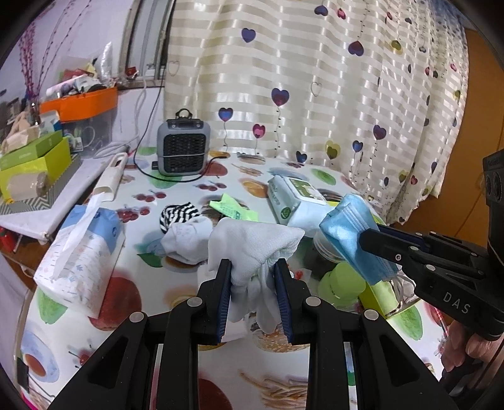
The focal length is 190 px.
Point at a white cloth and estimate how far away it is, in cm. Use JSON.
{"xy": [184, 242], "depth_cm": 24.3}
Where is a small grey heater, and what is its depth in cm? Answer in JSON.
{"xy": [182, 137], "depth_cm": 36.4}
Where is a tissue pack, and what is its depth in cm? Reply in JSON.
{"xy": [298, 205], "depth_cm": 32.1}
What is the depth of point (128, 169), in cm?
42.1
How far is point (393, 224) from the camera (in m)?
0.956
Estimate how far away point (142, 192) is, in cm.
36.0
